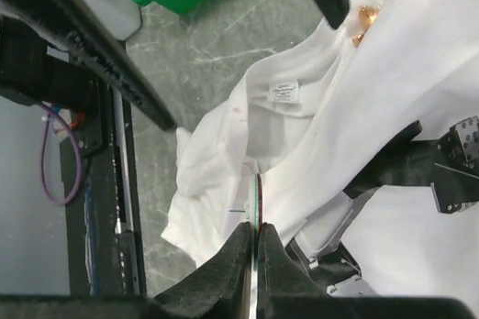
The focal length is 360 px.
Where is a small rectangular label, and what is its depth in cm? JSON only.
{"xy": [283, 93], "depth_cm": 34.2}
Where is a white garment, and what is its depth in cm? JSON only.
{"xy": [458, 46], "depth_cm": 26.6}
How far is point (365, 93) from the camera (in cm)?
28.6
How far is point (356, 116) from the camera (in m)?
0.292
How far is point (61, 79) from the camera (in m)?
0.473
